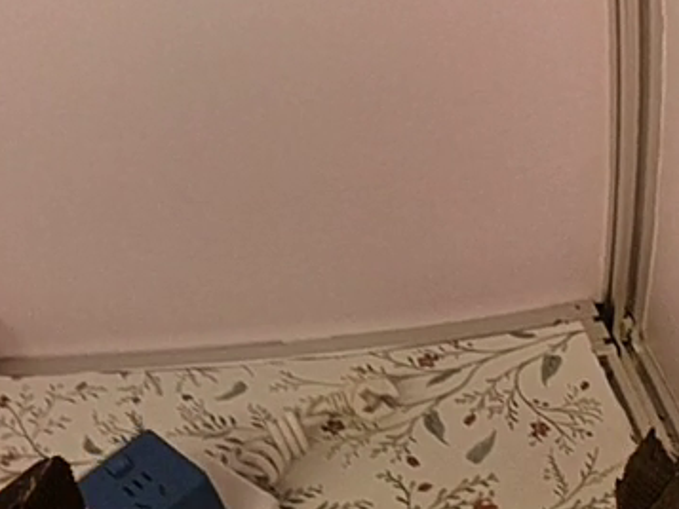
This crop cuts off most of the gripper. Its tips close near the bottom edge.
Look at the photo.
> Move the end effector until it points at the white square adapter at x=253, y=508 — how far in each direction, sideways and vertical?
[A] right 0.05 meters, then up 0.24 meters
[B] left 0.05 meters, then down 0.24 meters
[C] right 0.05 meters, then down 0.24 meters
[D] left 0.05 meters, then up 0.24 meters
B
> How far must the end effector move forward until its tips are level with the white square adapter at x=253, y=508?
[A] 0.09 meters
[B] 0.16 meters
B
